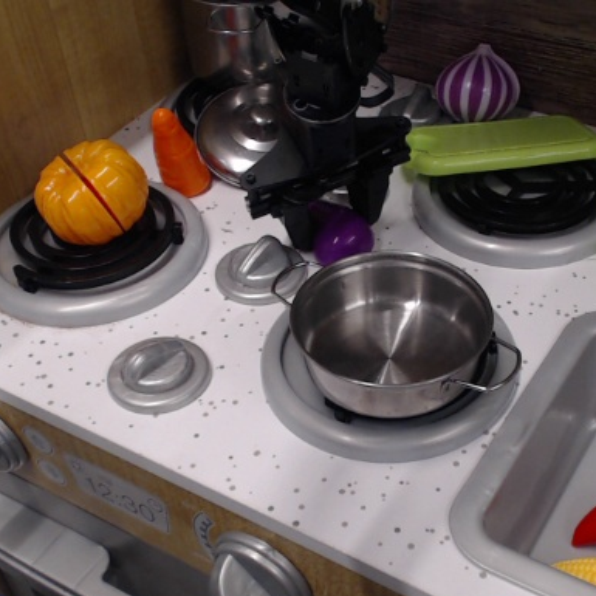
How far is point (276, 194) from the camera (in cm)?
53.0
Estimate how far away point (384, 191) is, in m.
0.556
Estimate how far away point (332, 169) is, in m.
0.520
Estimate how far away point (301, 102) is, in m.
0.483
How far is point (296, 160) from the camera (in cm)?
52.3
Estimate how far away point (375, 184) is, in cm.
54.7
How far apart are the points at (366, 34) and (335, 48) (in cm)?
1.6
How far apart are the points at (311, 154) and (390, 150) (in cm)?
6.3
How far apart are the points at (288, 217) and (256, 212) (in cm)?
1.8
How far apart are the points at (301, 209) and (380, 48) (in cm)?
10.1
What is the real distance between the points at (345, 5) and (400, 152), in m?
0.141
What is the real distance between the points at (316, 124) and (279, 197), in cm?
6.0
